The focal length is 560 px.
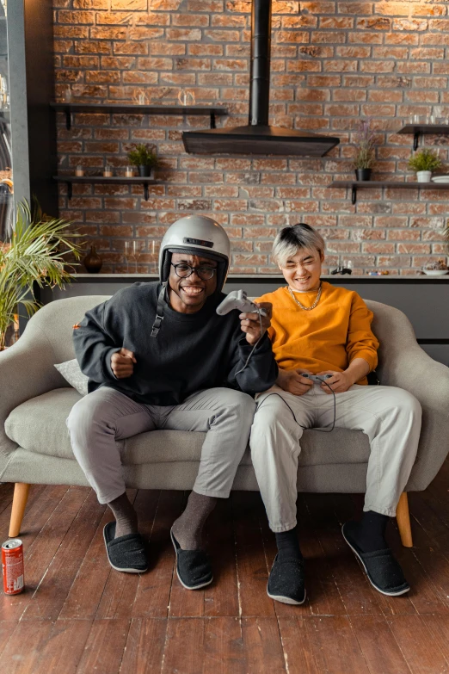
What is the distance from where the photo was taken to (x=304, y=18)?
3596mm

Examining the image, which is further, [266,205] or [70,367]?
[266,205]

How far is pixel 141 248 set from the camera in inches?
148

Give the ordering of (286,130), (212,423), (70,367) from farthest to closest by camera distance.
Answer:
1. (286,130)
2. (70,367)
3. (212,423)

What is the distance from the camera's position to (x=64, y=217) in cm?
372

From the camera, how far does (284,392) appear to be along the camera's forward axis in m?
1.88

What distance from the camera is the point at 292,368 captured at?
6.48ft

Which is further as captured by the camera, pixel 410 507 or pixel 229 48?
pixel 229 48

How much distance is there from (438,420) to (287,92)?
269cm

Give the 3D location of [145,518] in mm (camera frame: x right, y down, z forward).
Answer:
(-287, 661, 2023)

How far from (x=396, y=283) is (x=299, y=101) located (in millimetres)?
1392

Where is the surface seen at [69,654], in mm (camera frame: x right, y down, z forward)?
(-367, 751, 1313)

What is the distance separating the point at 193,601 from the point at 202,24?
11.2 feet

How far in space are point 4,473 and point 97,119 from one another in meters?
2.62

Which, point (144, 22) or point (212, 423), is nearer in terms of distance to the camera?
point (212, 423)

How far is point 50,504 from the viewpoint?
6.92ft

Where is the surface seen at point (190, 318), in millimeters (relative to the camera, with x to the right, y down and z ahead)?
(-111, -62, 1810)

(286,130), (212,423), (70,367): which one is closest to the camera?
(212,423)

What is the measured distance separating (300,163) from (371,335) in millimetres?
2006

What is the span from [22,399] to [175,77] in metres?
2.59

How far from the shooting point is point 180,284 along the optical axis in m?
1.76

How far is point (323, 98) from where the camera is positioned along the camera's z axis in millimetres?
3670

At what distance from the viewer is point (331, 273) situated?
359cm
